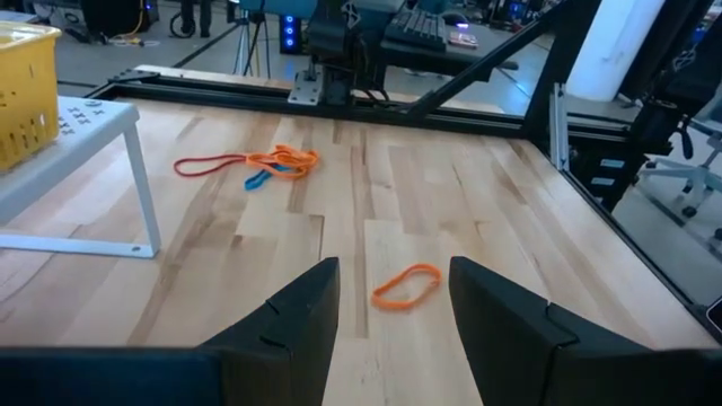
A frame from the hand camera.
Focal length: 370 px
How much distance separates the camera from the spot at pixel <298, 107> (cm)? 62 cm
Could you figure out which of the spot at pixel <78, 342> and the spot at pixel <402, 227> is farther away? the spot at pixel <402, 227>
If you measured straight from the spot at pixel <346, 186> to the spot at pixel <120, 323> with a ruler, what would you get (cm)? 28 cm
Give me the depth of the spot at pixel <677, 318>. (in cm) 34 cm
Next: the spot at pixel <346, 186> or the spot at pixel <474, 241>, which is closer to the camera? the spot at pixel <474, 241>
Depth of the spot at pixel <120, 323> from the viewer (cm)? 27 cm
